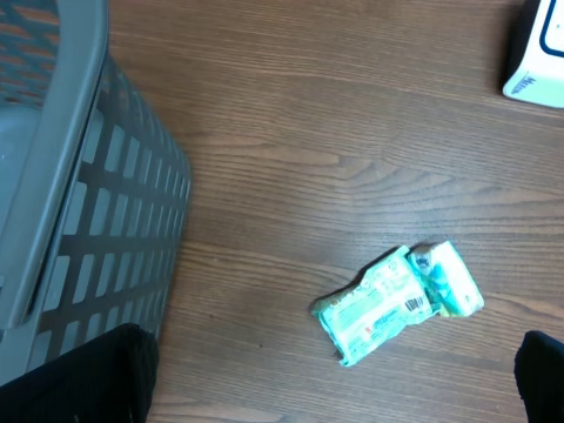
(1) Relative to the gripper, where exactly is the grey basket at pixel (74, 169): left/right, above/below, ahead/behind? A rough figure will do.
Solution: 4 inches to the left; 1 inch up; 3 inches forward.
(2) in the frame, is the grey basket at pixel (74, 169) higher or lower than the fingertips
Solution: The grey basket at pixel (74, 169) is higher in the frame.
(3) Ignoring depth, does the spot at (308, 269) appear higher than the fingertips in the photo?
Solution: Yes.
